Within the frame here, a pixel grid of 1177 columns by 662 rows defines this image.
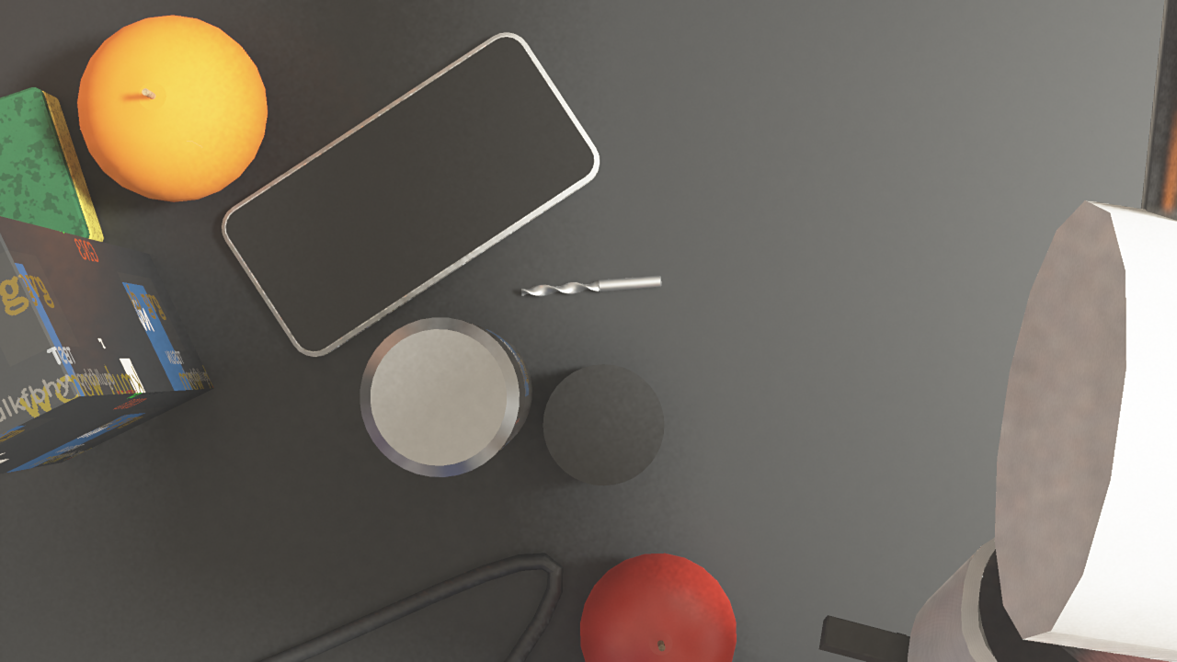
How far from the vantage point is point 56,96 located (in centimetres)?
71.8

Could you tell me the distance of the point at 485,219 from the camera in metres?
0.71

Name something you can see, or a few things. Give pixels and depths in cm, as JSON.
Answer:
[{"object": "can", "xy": [444, 395], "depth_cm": 58.2}, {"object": "phone", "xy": [410, 194], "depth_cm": 70.9}]

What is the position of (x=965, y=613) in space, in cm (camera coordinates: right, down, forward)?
(10.7, 8.1, 50.3)

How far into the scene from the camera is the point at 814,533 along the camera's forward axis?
714 mm

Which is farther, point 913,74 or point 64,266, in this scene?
point 913,74

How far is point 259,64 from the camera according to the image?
719 millimetres

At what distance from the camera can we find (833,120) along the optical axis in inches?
28.26

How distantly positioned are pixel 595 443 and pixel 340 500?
114 millimetres

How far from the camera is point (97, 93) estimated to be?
2.159 feet

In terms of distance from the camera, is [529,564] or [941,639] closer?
[941,639]

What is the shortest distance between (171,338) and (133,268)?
0.100 feet

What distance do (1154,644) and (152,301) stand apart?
427 mm

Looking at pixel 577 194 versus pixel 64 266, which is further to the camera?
pixel 577 194

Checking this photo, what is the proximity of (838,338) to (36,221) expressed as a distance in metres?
0.32

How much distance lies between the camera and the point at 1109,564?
1.177 ft

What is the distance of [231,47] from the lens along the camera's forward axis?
0.67m

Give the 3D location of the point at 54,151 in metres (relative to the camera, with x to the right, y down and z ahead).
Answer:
(-0.209, -0.070, 0.692)
